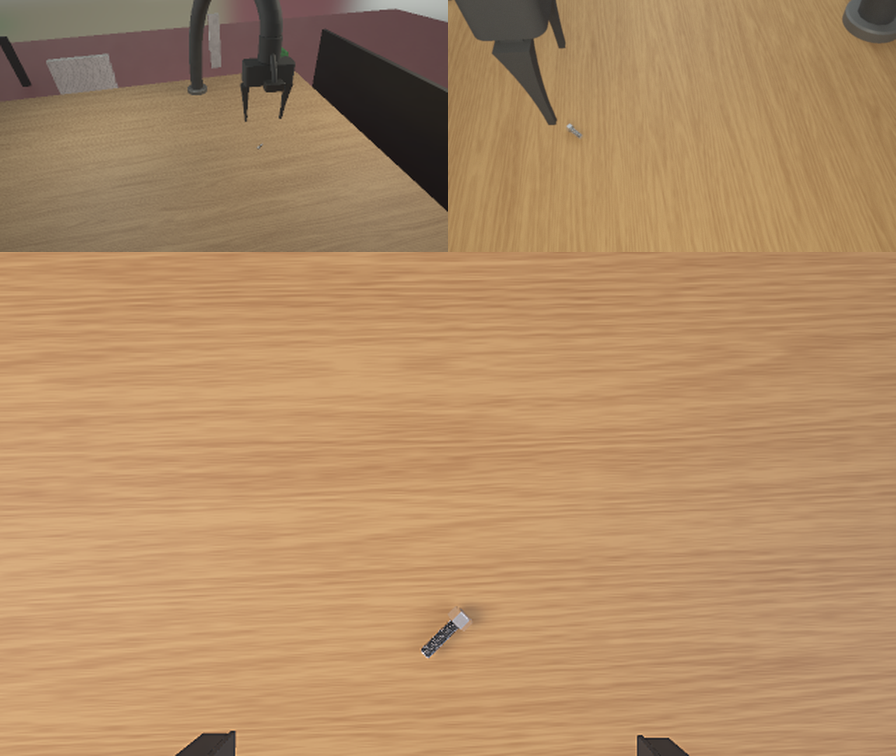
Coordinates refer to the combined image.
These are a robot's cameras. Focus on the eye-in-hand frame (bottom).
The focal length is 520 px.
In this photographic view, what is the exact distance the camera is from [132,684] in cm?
23.1

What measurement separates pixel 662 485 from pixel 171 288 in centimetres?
23.8

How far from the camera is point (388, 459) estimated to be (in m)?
0.235

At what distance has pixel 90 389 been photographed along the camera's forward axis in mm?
229

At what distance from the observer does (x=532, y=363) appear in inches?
9.32

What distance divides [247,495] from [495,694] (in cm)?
14.4

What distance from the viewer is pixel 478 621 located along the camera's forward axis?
23.7cm

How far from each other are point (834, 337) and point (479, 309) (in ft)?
0.544

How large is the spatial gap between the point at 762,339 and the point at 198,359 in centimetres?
25.7

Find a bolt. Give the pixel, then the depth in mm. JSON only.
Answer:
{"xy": [446, 630], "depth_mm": 229}

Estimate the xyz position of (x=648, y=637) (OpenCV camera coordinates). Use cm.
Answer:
(9.3, 6.2, 24.0)

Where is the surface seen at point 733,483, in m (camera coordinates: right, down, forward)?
(0.132, -0.009, 0.241)

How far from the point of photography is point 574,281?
23.7cm

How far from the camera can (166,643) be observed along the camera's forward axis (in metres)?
0.231

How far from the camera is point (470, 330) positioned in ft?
0.773
